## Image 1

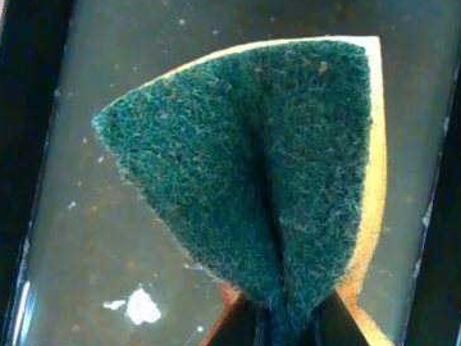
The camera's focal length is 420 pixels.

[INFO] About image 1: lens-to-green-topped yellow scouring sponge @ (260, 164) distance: 8 cm
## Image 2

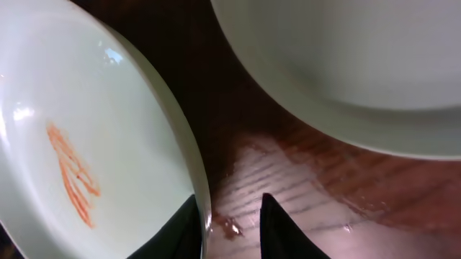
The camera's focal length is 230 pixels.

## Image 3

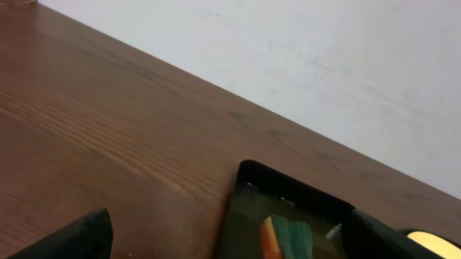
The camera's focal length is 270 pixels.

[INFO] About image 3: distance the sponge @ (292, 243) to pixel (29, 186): 27 cm
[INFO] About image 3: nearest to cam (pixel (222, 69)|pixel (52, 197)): Pixel (52, 197)
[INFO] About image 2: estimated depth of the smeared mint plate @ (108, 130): 13 cm
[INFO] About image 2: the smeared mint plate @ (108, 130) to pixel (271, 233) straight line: 10 cm
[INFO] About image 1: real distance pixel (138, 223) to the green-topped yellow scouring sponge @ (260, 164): 12 cm
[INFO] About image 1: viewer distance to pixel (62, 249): 19 cm
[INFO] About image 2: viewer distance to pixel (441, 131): 10 cm
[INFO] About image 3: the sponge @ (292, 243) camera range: 28 cm
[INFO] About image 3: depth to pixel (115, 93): 43 cm
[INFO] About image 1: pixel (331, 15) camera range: 18 cm
